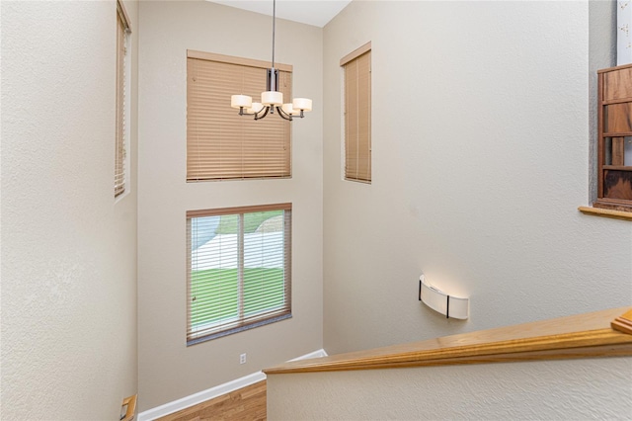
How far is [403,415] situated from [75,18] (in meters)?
1.53

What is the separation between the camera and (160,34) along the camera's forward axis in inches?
119

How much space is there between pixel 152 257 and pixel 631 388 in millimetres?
3346

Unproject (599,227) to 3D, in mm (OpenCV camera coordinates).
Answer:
(1250, 76, 1462)

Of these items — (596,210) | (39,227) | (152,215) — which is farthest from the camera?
(152,215)

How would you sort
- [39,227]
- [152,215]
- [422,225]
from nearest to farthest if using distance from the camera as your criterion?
1. [39,227]
2. [422,225]
3. [152,215]

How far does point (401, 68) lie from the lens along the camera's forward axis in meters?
2.63

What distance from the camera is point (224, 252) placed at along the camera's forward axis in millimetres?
3613

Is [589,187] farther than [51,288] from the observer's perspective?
Yes

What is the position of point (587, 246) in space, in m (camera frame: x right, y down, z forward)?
(1.23, 0.16, 1.51)

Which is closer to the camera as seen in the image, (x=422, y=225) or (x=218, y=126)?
(x=422, y=225)

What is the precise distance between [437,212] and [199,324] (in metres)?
2.65

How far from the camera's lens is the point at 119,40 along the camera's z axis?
84.4 inches

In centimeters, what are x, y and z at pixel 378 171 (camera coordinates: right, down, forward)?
(56, -35, 295)

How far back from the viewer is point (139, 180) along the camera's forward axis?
3023mm

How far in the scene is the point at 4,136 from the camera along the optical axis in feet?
2.12

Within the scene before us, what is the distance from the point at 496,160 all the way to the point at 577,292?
782mm

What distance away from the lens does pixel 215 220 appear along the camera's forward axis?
11.6 feet

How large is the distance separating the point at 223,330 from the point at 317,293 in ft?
3.83

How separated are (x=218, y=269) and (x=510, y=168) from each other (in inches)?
114

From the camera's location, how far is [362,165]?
3.26 m

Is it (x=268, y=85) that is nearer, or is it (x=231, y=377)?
(x=268, y=85)

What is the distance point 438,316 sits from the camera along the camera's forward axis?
2361 millimetres
